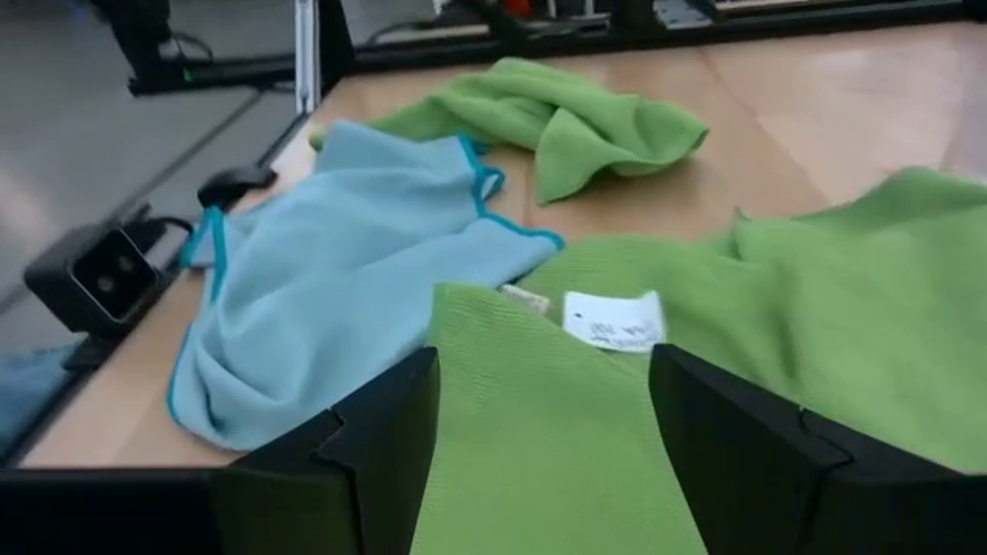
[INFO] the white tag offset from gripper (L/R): Right: 4.7 cm.
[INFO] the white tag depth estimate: 24.4 cm.
